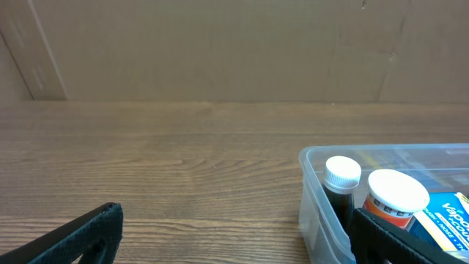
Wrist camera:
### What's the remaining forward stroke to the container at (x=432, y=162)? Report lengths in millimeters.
around 156 mm

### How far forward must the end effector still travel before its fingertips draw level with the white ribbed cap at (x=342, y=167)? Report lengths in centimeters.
around 10.0 cm

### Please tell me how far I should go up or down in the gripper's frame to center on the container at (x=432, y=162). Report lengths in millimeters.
down: 77 mm

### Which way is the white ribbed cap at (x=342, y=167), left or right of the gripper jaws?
right

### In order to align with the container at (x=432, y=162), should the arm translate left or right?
right

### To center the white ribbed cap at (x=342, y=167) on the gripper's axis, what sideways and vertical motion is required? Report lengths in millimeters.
right: 93 mm, then down: 45 mm

